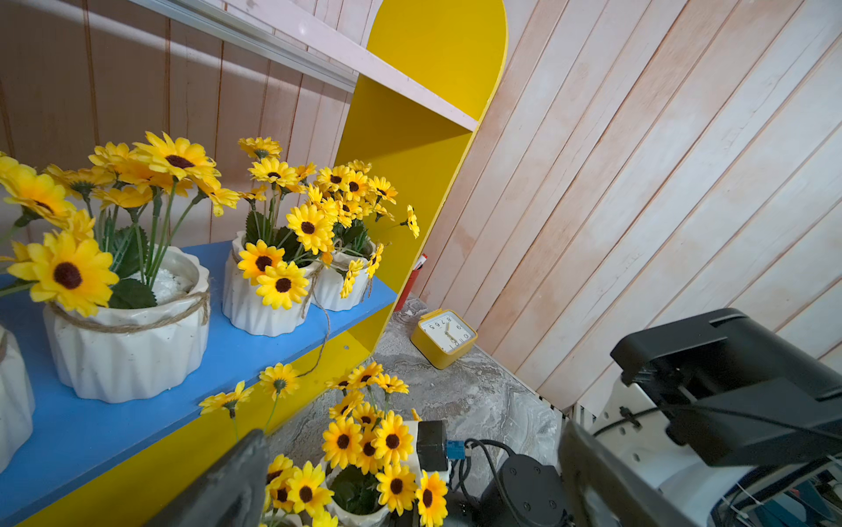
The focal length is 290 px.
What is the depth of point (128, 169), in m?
0.198
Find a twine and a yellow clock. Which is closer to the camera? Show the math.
Twine: pixel (203, 297), depth ≈ 22.3 cm
Yellow clock: pixel (442, 337), depth ≈ 62.8 cm
Depths: 22.3 < 62.8
Answer: twine
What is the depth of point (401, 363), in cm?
56.7
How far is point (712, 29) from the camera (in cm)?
48.4
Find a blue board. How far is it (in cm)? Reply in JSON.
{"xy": [89, 434], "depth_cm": 19.4}
